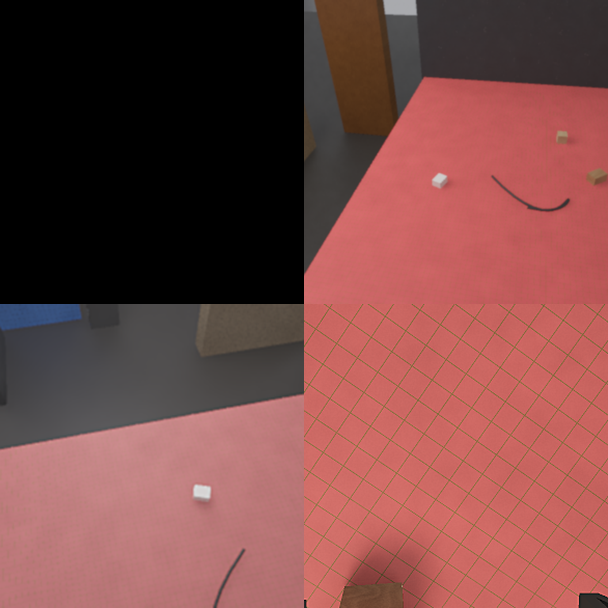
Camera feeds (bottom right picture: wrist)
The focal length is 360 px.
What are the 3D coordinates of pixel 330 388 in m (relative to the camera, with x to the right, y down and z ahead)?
(-0.059, -0.032, 0.163)

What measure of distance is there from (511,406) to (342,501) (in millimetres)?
94

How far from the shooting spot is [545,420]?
0.183 metres

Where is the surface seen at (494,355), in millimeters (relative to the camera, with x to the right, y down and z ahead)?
(18, -48, 174)

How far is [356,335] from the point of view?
16.1 cm

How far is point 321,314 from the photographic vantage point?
0.157 metres

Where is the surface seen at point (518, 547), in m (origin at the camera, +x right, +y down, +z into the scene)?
(0.030, 0.045, 0.192)

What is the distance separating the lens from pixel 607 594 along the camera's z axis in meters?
0.204

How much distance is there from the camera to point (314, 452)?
16.7 centimetres

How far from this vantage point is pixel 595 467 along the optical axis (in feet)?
0.629

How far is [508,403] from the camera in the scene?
7.04 inches

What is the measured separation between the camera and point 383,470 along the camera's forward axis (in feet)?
0.572

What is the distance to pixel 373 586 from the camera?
18.1cm
